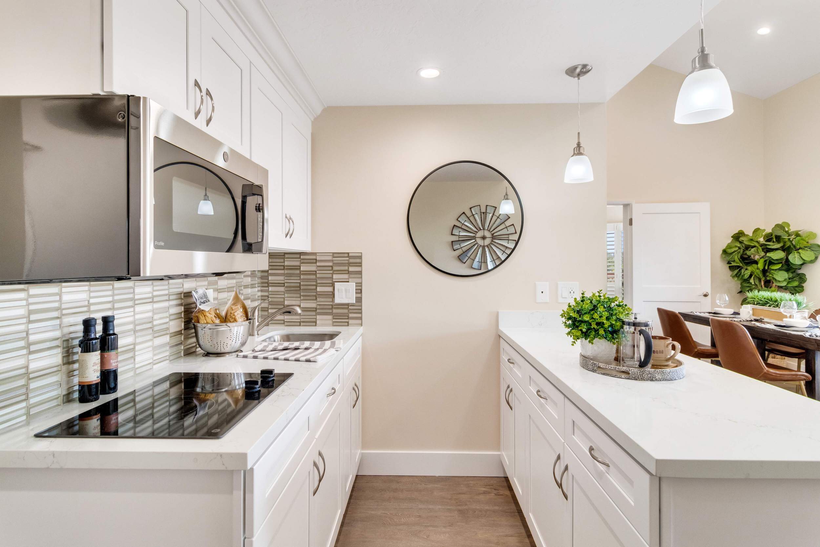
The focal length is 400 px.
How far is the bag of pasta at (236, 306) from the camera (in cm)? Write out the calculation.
Opposite edges: (235, 290), (235, 322)
Real span: about 13.9 cm
Apparent span = 322 - 290 = 32 px
Depth = focal length * real span / apparent span = 400 * 13.9 / 32 = 173.8 cm
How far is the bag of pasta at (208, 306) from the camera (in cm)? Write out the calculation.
Opposite edges: (207, 289), (207, 324)
Real span: about 14.7 cm
Apparent span = 324 - 289 = 35 px
Depth = focal length * real span / apparent span = 400 * 14.7 / 35 = 168.0 cm
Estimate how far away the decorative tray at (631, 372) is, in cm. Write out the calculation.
Opposite edges: (580, 366), (685, 370)
Real span: about 36.5 cm
Apparent span = sqrt((685 - 580)^2 + (370 - 366)^2) = 105 px
Depth = focal length * real span / apparent span = 400 * 36.5 / 105 = 139.0 cm
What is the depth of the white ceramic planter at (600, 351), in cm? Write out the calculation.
Opposite edges: (580, 350), (616, 352)
Real span: about 13.7 cm
Apparent span = sqrt((616 - 580)^2 + (352 - 350)^2) = 36 px
Depth = focal length * real span / apparent span = 400 * 13.7 / 36 = 152.2 cm
